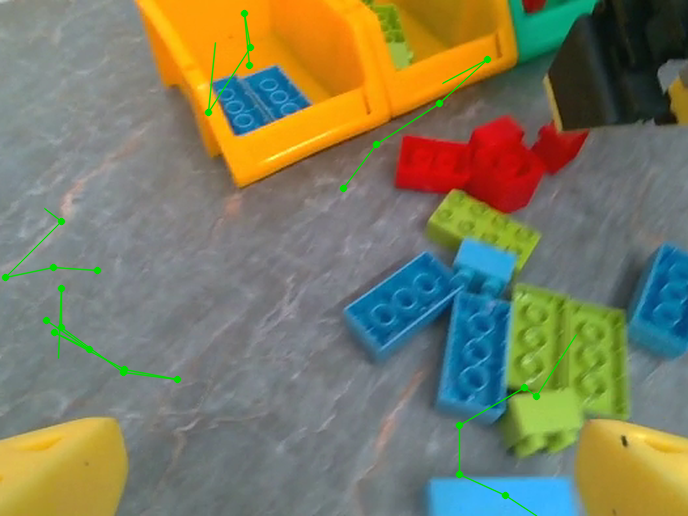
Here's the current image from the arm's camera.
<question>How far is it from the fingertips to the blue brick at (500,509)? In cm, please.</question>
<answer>Around 16.5 cm</answer>
